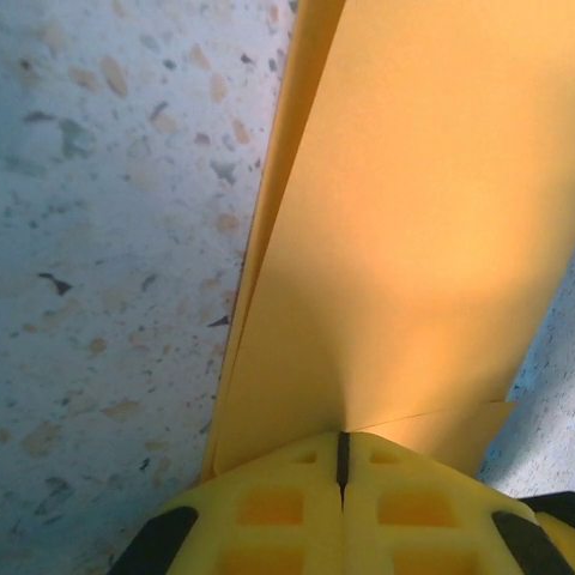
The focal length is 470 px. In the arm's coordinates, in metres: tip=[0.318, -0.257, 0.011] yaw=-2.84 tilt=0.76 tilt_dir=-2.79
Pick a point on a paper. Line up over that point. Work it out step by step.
Paper: at (465, 128)
Where the gripper would land: (334, 451)
Gap right in the picture ~ 0.031 m
Gap up in the picture ~ 0.060 m
Picture right, in the arm's axes = (cos(yaw), sin(yaw)) = (cos(-2.84), sin(-2.84)) = (-0.955, -0.297)
Picture up, in the arm's axes = (-sin(yaw), cos(yaw)) = (0.297, -0.955)
Move = gap right * picture right + gap up * picture up = 0.031 * (-0.955, -0.297) + 0.060 * (0.297, -0.955) = (-0.012, -0.067) m
New position = tip + move = (0.318, -0.257) + (-0.012, -0.067) = (0.306, -0.324) m
Distance to move = sqrt((-0.012)**2 + (-0.067)**2) = 0.068 m
Already lined up (within 0.02 m)? 0.068 >= 0.02, so no
